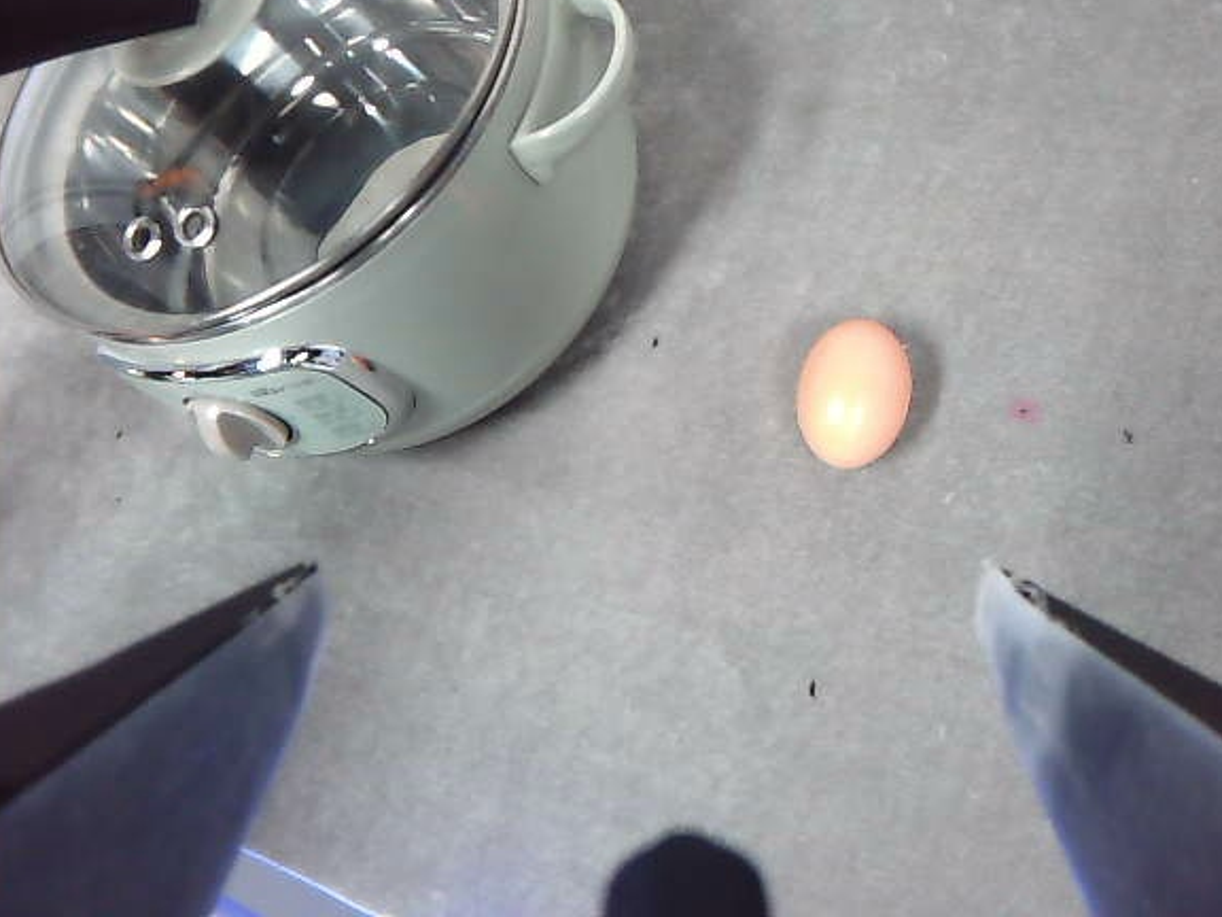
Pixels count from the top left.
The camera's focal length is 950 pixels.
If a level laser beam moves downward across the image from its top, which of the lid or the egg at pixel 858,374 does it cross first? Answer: the lid
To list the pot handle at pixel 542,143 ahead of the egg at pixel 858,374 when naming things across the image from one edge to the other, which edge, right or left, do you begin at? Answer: left
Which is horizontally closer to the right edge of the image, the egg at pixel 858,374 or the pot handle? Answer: the egg
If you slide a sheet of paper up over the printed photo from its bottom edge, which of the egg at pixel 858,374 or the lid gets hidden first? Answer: the egg
